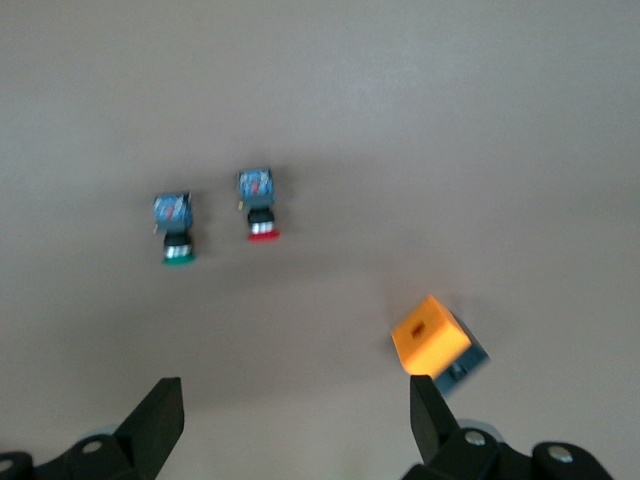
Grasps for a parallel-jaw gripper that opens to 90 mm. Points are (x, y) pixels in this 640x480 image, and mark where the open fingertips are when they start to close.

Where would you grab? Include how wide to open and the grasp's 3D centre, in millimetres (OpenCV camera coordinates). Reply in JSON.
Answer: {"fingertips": [[237, 208], [284, 204]], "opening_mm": 53, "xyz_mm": [-69, -39, 436]}

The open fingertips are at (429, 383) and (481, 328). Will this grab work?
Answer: Yes

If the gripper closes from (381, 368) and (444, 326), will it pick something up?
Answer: No

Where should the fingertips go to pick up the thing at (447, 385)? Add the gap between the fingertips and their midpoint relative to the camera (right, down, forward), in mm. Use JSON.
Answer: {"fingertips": [[425, 373], [466, 318]], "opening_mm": 81, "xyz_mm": [141, 120, 441]}

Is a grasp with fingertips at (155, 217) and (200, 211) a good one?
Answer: Yes

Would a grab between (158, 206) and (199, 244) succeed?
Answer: No

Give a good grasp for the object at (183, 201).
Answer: [[152, 226], [205, 225]]

